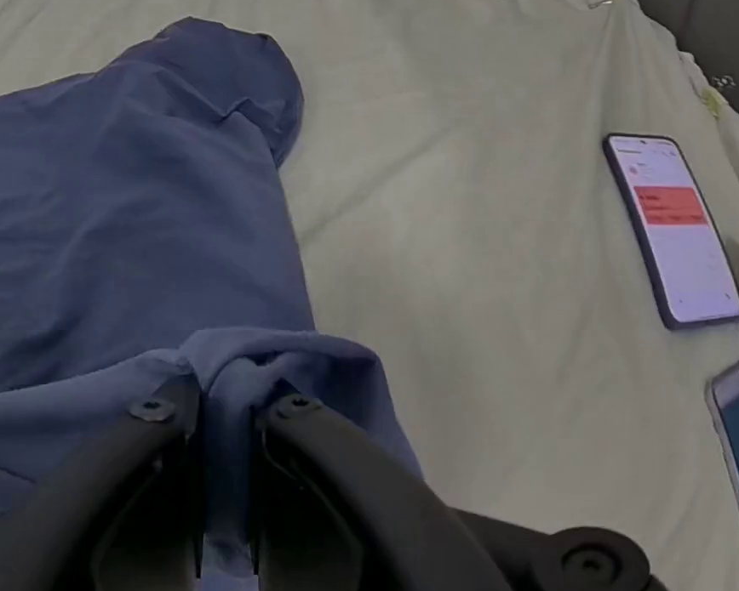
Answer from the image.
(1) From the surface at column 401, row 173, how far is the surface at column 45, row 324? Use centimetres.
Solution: 24.8 cm.
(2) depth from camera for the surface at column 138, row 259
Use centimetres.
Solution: 25.9 cm.
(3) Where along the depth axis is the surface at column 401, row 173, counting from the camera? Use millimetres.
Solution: 327 mm.
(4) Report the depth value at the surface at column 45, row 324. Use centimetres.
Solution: 23.5 cm.
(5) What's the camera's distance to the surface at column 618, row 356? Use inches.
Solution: 10.9 in.
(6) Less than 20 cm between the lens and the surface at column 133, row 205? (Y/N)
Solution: N.
